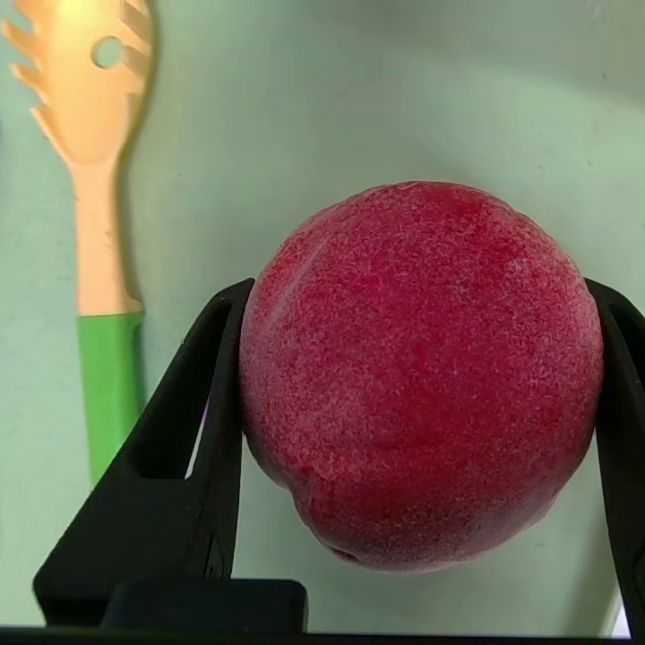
[request] The green tray at pixel [592, 106] is the target. Which way does the red apple have to move in the image to reach it, right or left?
[reply] right
[request] If the green tray at pixel [592, 106] were pushed to the red apple, would it move closer to the viewer or farther from the viewer?
[reply] closer
[request] Is the red apple too wide to go between the gripper's fingers at their full opening of 30mm? (Y/N)
[reply] Y
[request] In the image, should the green tray at pixel [592, 106] move up or down to reach the red apple?
[reply] down
